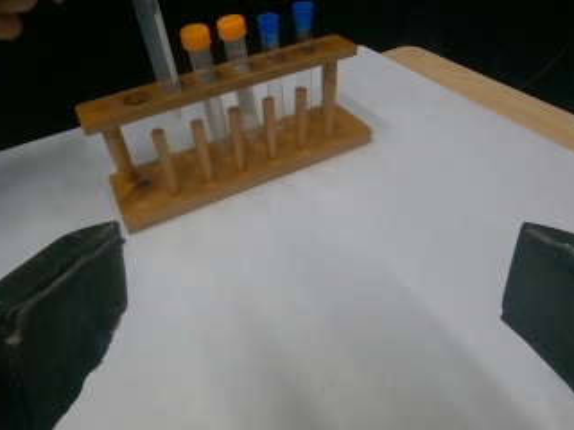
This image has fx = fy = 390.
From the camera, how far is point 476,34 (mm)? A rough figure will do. 1342mm
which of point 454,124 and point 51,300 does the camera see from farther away Point 454,124
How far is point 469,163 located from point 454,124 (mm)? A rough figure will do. 67mm
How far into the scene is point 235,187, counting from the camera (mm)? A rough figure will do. 334mm
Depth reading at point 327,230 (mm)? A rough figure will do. 305mm
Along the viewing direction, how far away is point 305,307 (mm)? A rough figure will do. 256mm
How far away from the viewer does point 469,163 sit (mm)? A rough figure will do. 357mm
